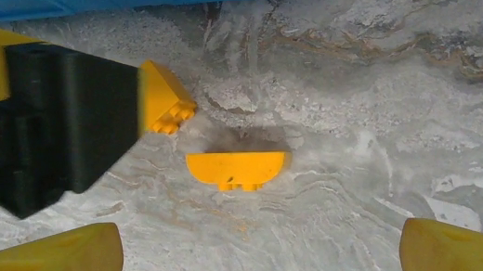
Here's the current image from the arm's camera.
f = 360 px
<question>aim check on the rounded yellow lego, tolerance 0.03 meters
Answer in JSON.</question>
<answer>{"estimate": false}</answer>
<question>What depth does the camera see the rounded yellow lego at? I need it in m. Answer in JSON.</question>
<answer>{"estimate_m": 0.22}</answer>
